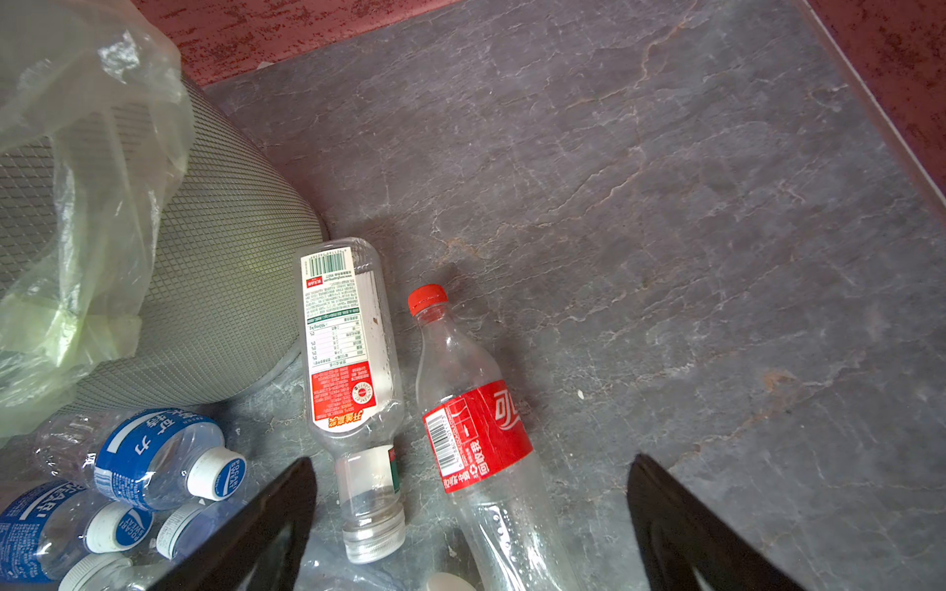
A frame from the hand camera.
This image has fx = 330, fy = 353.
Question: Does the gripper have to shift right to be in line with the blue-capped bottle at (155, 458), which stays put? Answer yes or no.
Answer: no

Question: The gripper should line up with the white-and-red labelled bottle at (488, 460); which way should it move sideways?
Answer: right

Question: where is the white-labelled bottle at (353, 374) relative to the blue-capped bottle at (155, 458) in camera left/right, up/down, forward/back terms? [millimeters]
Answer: 143 millimetres to the right, then 58 millimetres up, then 9 millimetres back

